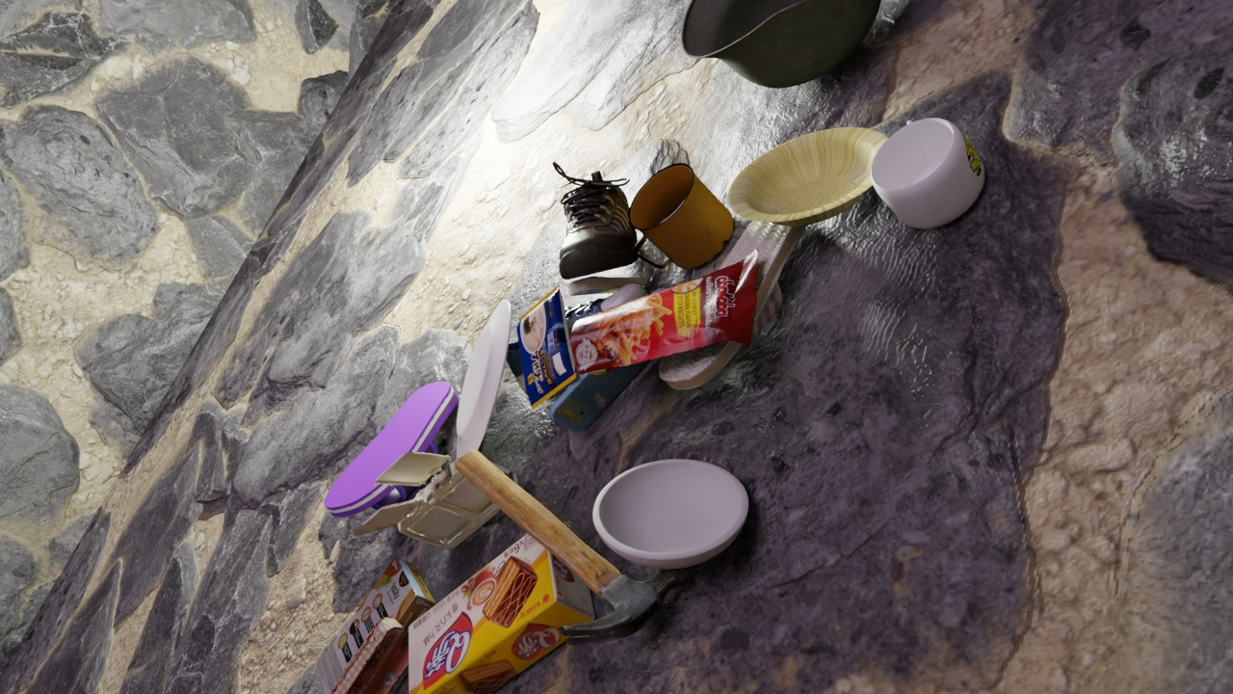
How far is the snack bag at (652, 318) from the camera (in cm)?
95.9
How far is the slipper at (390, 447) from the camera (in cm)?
130.9
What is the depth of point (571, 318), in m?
1.11
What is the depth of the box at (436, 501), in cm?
109.3
